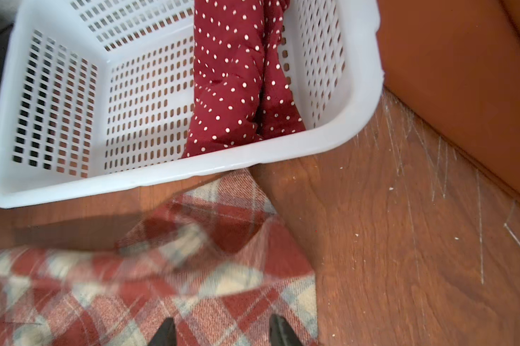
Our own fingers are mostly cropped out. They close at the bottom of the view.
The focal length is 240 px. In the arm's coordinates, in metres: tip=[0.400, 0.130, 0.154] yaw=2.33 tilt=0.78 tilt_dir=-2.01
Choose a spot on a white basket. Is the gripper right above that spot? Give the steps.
White basket: at (156, 176)
Going straight down, the gripper lands at: (281, 294)
Offset right in the picture ≈ -0.072 m
Offset up in the picture ≈ 0.082 m
Picture right, in the arm's axes = (cos(yaw), sin(yaw)) = (cos(2.33), sin(2.33)) = (-0.688, 0.725)
Picture up, in the arm's axes = (-sin(yaw), cos(yaw)) = (-0.725, -0.688)
Move = offset right * picture right + offset up * picture up = -0.072 * (-0.688, 0.725) + 0.082 * (-0.725, -0.688) = (-0.010, -0.109) m
New position = tip + move = (0.400, 0.130) + (-0.010, -0.109) = (0.390, 0.021) m
Distance to move = sqrt((-0.010)^2 + (-0.109)^2) = 0.109 m
Lined up (within 0.02 m)? 0.109 >= 0.02, so no
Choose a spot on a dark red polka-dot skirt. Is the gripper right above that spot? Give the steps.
Dark red polka-dot skirt: at (229, 79)
Going straight down, the gripper lands at: (281, 294)
Offset right in the picture ≈ -0.030 m
Offset up in the picture ≈ 0.177 m
Picture right, in the arm's axes = (cos(yaw), sin(yaw)) = (cos(2.33), sin(2.33)) = (-0.688, 0.725)
Picture up, in the arm's axes = (-sin(yaw), cos(yaw)) = (-0.725, -0.688)
Move = offset right * picture right + offset up * picture up = -0.030 * (-0.688, 0.725) + 0.177 * (-0.725, -0.688) = (-0.108, -0.144) m
New position = tip + move = (0.400, 0.130) + (-0.108, -0.144) = (0.292, -0.014) m
Distance to move = sqrt((-0.108)^2 + (-0.144)^2) = 0.180 m
Lined up (within 0.02 m)? 0.180 >= 0.02, so no
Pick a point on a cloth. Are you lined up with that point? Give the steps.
Cloth: at (117, 336)
Going straight down, the gripper lands at: (281, 294)
Offset right in the picture ≈ -0.187 m
Offset up in the picture ≈ -0.052 m
Picture right, in the arm's axes = (cos(yaw), sin(yaw)) = (cos(2.33), sin(2.33)) = (-0.688, 0.725)
Picture up, in the arm's axes = (-sin(yaw), cos(yaw)) = (-0.725, -0.688)
Move = offset right * picture right + offset up * picture up = -0.187 * (-0.688, 0.725) + (-0.052) * (-0.725, -0.688) = (0.166, -0.100) m
New position = tip + move = (0.400, 0.130) + (0.166, -0.100) = (0.566, 0.030) m
Distance to move = sqrt(0.166^2 + (-0.100)^2) = 0.194 m
Lined up (within 0.02 m)? 0.194 >= 0.02, so no
